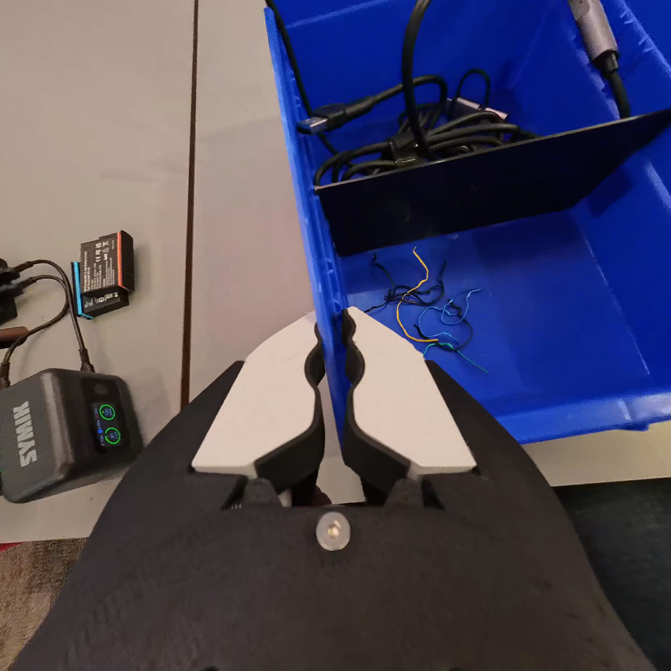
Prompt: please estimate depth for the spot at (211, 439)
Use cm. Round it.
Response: 7 centimetres

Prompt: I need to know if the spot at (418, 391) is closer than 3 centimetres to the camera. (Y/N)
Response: N

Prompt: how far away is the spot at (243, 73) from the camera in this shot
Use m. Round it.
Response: 0.30 metres

